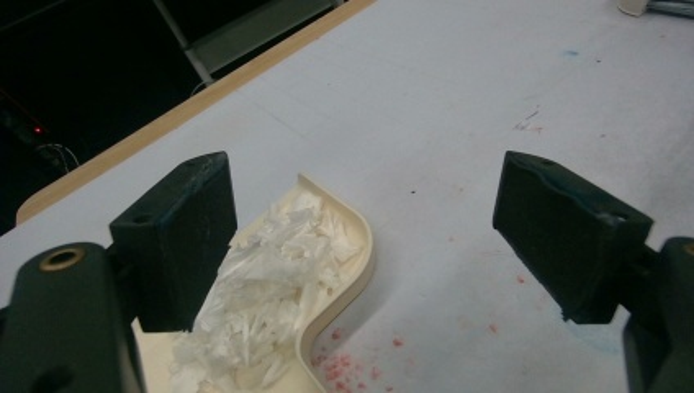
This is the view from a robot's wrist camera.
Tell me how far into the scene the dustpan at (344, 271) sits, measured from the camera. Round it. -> 21 centimetres
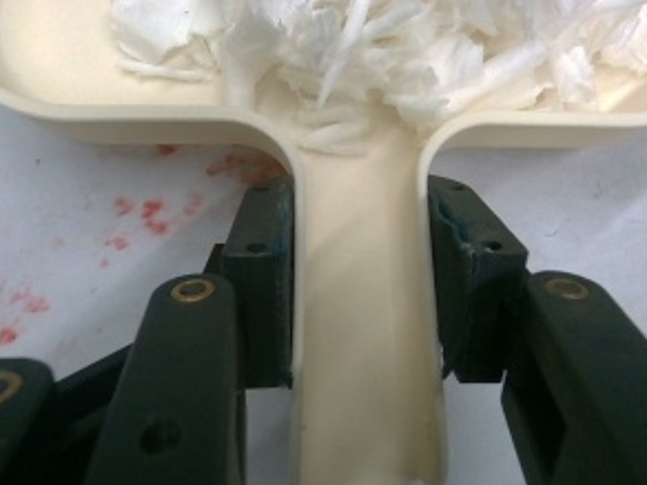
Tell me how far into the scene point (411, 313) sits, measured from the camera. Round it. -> 9 centimetres
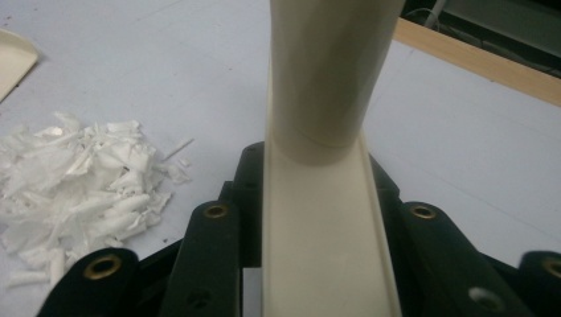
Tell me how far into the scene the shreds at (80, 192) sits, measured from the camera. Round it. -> 14 centimetres
